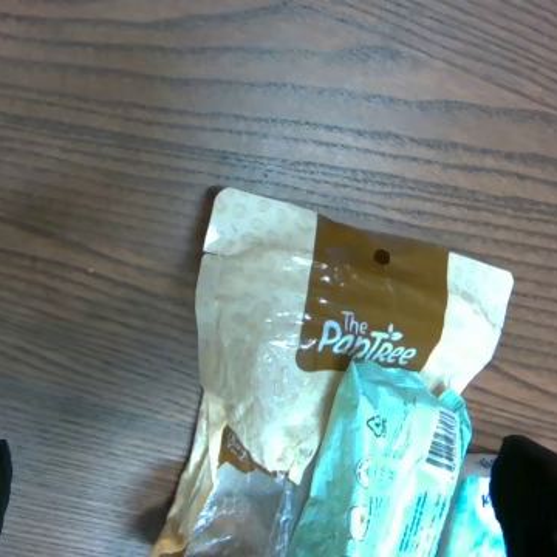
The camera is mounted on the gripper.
**Tool tip moves 4 centimetres along its heading. Still short of the small teal pack at pixel (393, 447) afterwards?**
yes

**How far does the arm still need to advance before the fingertips are even with the tan pouch?**
Along the gripper's pointing direction, the tan pouch lies ahead of the fingertips by 10.7 centimetres.

**So is the small teal pack at pixel (393, 447) left of the fingers, or right of them?**
Relative to my fingers, the small teal pack at pixel (393, 447) is on my right.

**Q: lateral offset of the tan pouch from the end effector's fingertips.**
Centering the tool tip on the tan pouch calls for a sideways translation of 3.2 centimetres to the right.

